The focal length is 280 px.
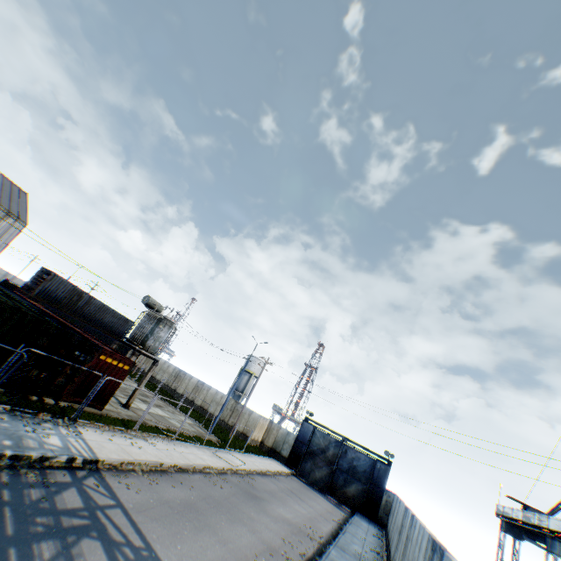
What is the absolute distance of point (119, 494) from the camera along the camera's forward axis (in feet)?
30.2

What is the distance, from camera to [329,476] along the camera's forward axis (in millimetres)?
32719

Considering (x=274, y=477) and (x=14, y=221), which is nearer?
(x=274, y=477)

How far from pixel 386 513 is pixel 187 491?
1083 inches

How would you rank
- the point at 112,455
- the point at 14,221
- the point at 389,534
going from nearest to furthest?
1. the point at 112,455
2. the point at 389,534
3. the point at 14,221

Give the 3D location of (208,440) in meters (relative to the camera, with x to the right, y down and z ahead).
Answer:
(-6.18, 13.66, 23.95)

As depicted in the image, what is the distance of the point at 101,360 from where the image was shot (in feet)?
50.1

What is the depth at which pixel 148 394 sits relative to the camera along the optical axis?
30.1 metres

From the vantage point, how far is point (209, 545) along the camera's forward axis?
9188 mm

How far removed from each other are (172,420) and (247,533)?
14.8 m

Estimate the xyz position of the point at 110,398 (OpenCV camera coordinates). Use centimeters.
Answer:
(-987, 682, 1623)

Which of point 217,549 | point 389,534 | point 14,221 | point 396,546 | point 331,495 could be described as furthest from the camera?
point 14,221

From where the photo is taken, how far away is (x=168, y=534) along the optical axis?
28.2ft

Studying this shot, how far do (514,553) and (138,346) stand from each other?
36558mm

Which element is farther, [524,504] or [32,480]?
[524,504]

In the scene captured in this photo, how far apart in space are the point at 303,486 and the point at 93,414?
23.5 meters

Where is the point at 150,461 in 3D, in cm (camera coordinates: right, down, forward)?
(-589, 819, 1270)

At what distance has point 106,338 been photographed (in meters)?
32.8

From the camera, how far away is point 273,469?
89.5 feet

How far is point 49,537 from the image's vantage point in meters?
6.14

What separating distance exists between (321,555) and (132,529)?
10.4 meters

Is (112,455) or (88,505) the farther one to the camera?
(112,455)

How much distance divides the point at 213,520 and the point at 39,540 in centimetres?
688
